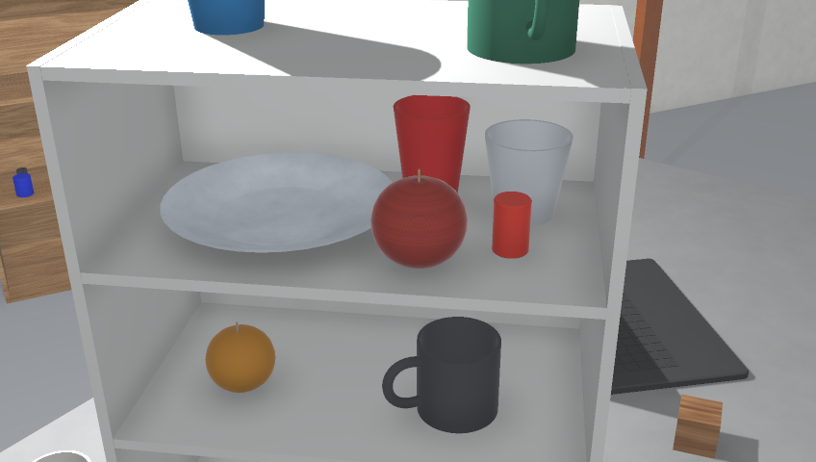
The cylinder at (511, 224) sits 29.9 in from the camera.
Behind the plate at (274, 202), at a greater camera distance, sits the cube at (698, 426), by 8.1 in.
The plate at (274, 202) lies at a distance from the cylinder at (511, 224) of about 9.5 in.
